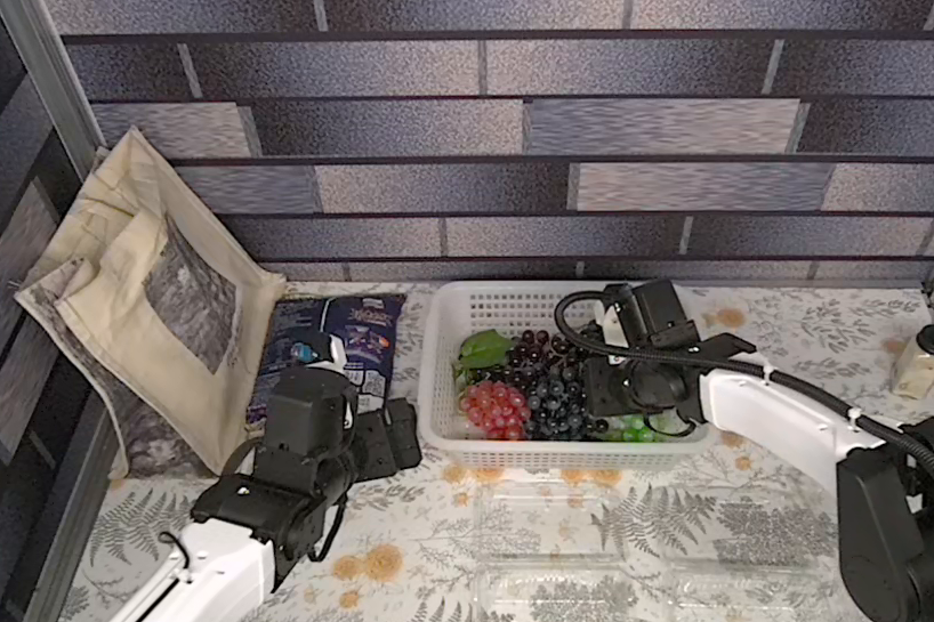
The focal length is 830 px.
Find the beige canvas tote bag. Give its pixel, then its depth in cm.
(161, 314), 96.0 cm
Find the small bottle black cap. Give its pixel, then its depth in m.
(926, 355), 1.043 m
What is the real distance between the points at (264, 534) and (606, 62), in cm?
71.4
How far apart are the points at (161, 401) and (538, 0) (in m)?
0.63
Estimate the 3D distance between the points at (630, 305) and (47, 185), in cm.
72.1
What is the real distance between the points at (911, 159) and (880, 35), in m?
0.20
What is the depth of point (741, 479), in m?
1.03
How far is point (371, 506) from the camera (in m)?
1.00
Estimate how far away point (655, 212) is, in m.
1.18
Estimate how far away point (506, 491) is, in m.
1.02
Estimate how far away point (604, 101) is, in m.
1.05
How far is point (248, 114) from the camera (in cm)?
105.6
